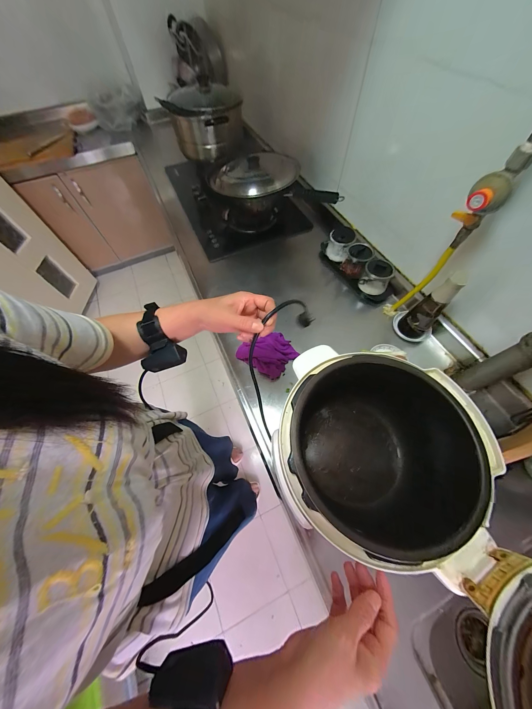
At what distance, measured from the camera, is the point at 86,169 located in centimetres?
164.5

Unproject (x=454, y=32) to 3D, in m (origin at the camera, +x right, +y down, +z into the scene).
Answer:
(0.325, -0.554, 0.390)

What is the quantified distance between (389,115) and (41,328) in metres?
1.16

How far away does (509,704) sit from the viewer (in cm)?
17.0

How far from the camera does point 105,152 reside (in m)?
1.58

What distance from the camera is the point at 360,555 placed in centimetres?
26.0

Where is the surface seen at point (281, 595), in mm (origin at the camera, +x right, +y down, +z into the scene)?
(73, 1131, 1066)

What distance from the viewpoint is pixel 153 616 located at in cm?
29.6

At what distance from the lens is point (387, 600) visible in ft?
0.83

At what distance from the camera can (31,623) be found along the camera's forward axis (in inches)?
4.99

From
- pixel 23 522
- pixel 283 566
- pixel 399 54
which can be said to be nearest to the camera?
pixel 23 522

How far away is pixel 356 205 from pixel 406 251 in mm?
346

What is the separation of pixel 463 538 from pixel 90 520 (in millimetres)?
371

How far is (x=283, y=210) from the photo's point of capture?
0.92 meters

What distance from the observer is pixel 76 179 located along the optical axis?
1.66 m

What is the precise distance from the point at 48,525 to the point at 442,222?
1.35 m

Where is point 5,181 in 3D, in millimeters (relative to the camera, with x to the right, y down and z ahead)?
(-1625, -1078, 1415)

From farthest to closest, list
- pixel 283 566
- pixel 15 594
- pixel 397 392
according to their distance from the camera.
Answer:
1. pixel 283 566
2. pixel 397 392
3. pixel 15 594

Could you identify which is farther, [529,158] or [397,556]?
[529,158]

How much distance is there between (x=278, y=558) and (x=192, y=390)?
1.02 m

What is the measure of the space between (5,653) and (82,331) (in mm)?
276

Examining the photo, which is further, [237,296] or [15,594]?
[237,296]

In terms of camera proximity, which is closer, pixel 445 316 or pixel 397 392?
pixel 397 392
